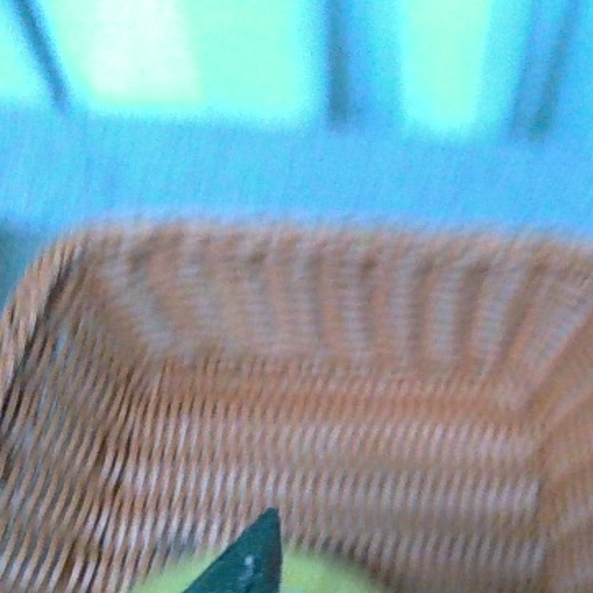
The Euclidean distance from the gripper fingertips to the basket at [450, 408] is 18.0 centimeters.
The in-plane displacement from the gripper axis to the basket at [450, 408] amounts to 1.8 centimeters right and 8.1 centimeters down.
